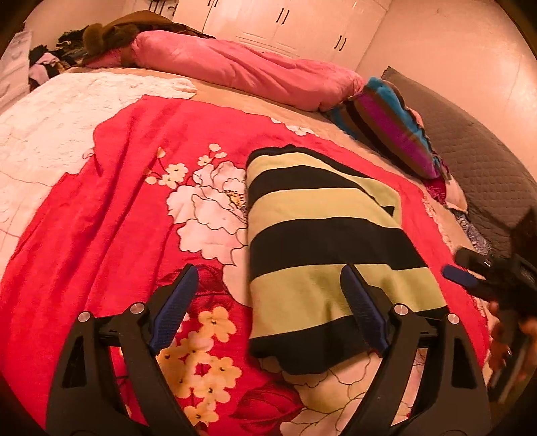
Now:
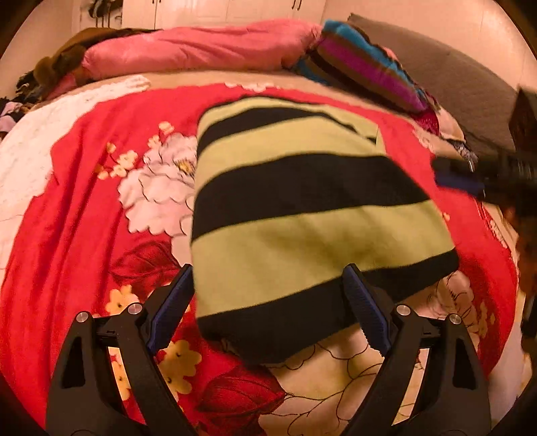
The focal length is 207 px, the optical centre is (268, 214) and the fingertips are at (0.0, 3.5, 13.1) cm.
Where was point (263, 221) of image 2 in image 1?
[311, 266]
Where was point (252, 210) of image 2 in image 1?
[304, 257]
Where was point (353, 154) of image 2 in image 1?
[378, 224]
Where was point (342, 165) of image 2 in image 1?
[370, 230]
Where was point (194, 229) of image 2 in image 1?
[251, 265]
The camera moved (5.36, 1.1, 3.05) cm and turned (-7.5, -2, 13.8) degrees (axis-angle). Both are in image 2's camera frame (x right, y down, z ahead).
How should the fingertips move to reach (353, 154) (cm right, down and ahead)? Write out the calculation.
In image 1: (378, 224)
Lens distortion: too large to triangulate
Estimated depth ≈ 13.6 cm
Right of the camera ≈ 6.1 cm
Down from the camera ≈ -4.3 cm
Offset = (right, down, depth) - fingertips = (6.1, -4.3, 13.6) - (0.0, 3.5, 13.1) = (6.1, -7.8, 0.5) cm
Would closing now pinch that exact spot? no
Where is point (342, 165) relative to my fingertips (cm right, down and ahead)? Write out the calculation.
In image 1: (370, 230)
Lens distortion: too large to triangulate
Estimated depth ≈ 12.9 cm
Right of the camera ≈ 4.9 cm
Down from the camera ≈ -3.2 cm
Offset = (right, down, depth) - fingertips = (4.9, -3.2, 12.9) - (0.0, 3.5, 13.1) = (4.9, -6.7, -0.2) cm
Would closing now pinch that exact spot? no
